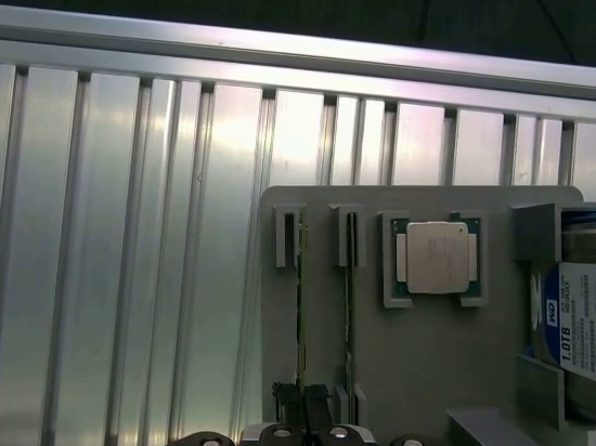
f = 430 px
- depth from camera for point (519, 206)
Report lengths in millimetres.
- 277 millimeters
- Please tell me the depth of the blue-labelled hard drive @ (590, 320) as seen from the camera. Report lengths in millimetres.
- 220 millimeters
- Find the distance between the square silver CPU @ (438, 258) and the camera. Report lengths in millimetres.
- 258 millimeters
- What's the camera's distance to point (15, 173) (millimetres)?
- 262 millimeters
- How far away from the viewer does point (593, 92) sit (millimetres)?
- 294 millimeters
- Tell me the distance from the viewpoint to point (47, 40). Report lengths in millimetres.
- 272 millimeters
